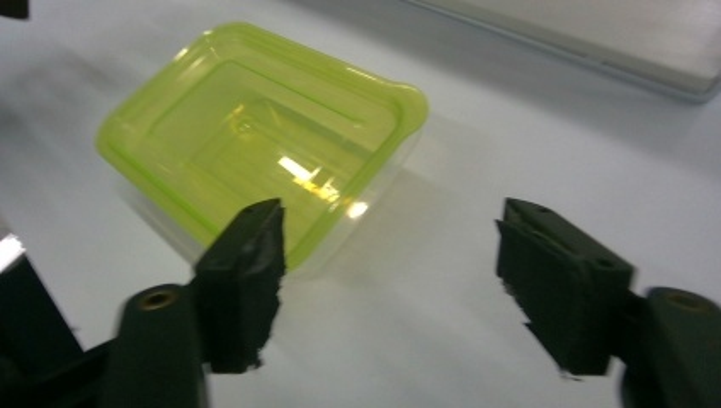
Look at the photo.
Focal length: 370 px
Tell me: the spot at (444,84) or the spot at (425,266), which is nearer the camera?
The spot at (425,266).

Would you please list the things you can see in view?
I can see a clear container with a green lid, two dark gripper fingers, part of a silvery flat object and a pale surface.

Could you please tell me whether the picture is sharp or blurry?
The picture is rather soft and blurry, with a few bright reflections.

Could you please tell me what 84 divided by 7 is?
It is 12.

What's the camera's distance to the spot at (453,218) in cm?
18.9 cm.

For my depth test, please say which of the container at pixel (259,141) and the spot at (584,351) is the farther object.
The container at pixel (259,141).

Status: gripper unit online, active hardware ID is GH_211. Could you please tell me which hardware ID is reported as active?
The active hardware ID is GH_211.

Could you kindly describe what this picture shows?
A plastic container with a translucent yellow-green lid sits on a pale surface near the open black jaws of a gripper, with the edge of a silvery flat object at the top right.

